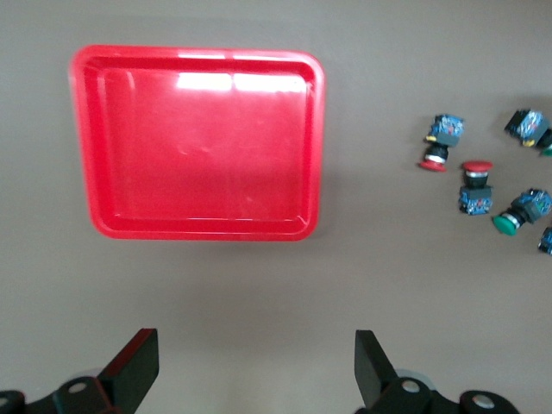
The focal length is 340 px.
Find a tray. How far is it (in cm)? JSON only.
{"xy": [202, 138], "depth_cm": 48.4}
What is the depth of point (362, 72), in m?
0.469
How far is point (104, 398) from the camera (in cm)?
9.8
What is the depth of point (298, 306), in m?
0.562
